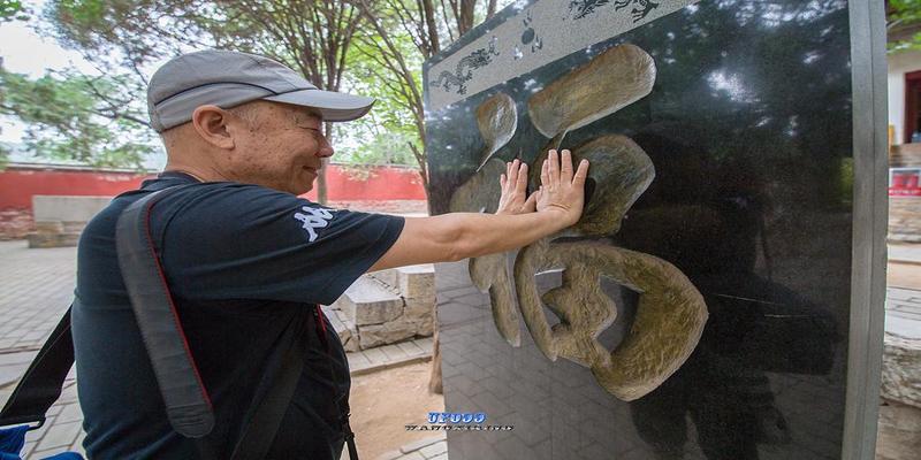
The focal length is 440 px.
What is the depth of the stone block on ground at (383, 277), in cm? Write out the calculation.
Opposite edges: (369, 275), (398, 275)
Physical size ≈ 35.6 cm
Size in the image = 398 - 369 = 29 px
Distance from the camera = focal length × physical size / size in the image = 440 × 35.6 / 29 = 540.1 cm
